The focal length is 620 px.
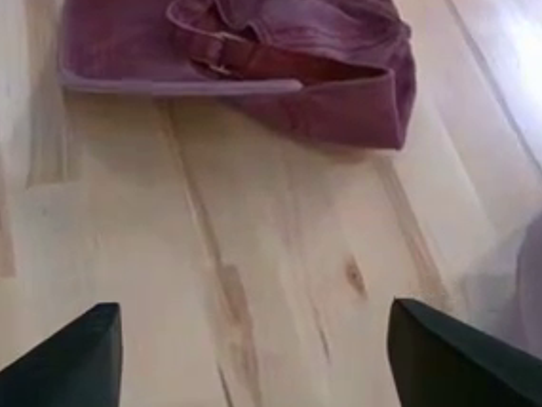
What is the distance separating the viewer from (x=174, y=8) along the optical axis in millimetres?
364

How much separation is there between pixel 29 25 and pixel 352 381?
0.911 ft

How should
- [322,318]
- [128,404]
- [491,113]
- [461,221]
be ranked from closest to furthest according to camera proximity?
[128,404]
[322,318]
[461,221]
[491,113]

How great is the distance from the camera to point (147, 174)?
0.34 metres

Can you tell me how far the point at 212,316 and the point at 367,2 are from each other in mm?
233

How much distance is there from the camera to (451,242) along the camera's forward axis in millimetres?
357

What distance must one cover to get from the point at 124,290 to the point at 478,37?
294mm

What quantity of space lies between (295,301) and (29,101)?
0.19 metres

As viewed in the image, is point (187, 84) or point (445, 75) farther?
point (445, 75)

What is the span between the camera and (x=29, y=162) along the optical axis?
32.6 cm

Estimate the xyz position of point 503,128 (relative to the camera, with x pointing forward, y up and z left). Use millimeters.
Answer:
(404, 46, -143)

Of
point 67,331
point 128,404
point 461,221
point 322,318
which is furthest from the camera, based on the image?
point 461,221

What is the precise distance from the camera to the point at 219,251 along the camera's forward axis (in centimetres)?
32.5

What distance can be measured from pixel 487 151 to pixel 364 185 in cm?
8.7

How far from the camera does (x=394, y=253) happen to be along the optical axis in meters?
0.35

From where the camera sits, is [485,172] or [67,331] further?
[485,172]

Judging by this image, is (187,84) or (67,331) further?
(187,84)

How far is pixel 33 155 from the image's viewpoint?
0.33 m

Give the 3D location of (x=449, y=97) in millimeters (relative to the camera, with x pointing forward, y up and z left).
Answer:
(406, 66, -111)

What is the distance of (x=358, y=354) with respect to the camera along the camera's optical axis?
0.32 meters

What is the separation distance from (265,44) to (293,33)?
0.03m

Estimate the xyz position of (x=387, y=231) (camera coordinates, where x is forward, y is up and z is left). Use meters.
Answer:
(0.353, -0.016, -0.063)

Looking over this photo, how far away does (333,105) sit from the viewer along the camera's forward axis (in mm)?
318
